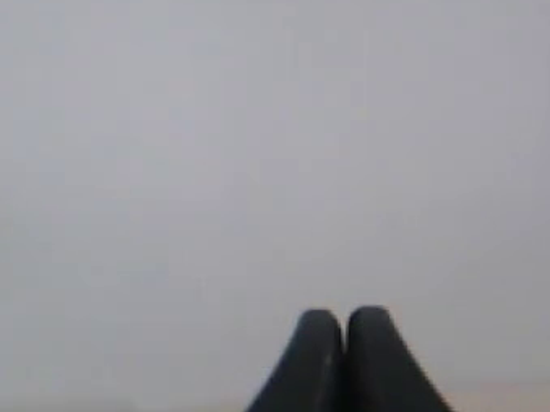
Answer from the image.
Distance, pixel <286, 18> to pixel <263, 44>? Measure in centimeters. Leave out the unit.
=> 2.7
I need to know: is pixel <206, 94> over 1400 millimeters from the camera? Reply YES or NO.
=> NO
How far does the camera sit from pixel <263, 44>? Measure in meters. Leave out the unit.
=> 0.630
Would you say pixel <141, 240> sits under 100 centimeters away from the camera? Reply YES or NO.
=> YES
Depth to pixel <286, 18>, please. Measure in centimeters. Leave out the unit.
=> 62.5
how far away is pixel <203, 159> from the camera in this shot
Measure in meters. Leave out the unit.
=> 0.655
